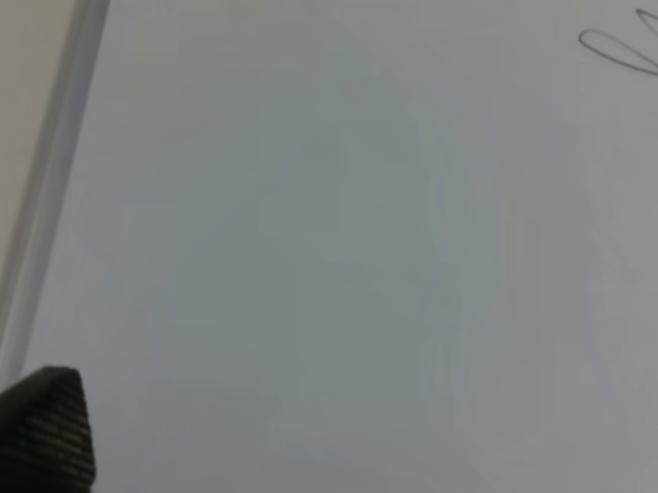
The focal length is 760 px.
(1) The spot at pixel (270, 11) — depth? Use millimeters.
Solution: 521 millimeters.
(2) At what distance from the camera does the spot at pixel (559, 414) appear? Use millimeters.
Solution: 385 millimeters.
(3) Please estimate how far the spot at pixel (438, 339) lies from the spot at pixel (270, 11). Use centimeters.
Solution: 25.9 centimeters.
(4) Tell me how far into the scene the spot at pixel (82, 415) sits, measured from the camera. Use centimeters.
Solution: 12.2 centimeters.
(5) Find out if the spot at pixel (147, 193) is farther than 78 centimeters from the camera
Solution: No.
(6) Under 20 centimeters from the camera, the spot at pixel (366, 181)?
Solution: No.
